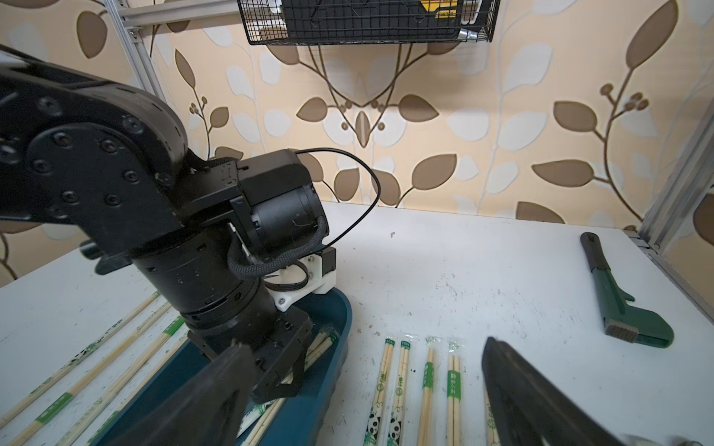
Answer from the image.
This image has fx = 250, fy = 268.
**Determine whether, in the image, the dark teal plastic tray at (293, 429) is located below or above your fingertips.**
below

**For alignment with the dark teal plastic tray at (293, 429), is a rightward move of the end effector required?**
no

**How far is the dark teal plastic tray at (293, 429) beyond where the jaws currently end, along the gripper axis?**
about 2.9 inches

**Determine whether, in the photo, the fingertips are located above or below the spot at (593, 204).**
below

